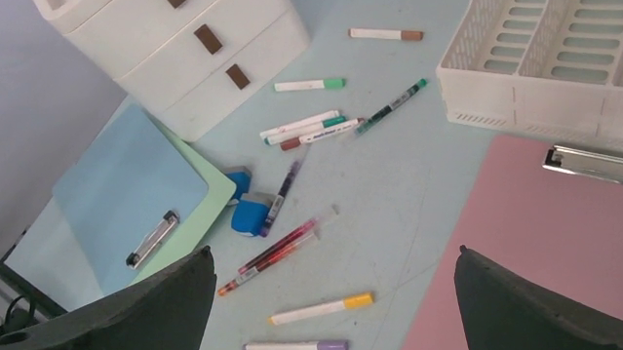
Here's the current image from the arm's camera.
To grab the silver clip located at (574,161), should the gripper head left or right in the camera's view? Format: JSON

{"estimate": "right"}

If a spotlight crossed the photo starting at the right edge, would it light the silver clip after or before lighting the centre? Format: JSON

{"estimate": "before"}

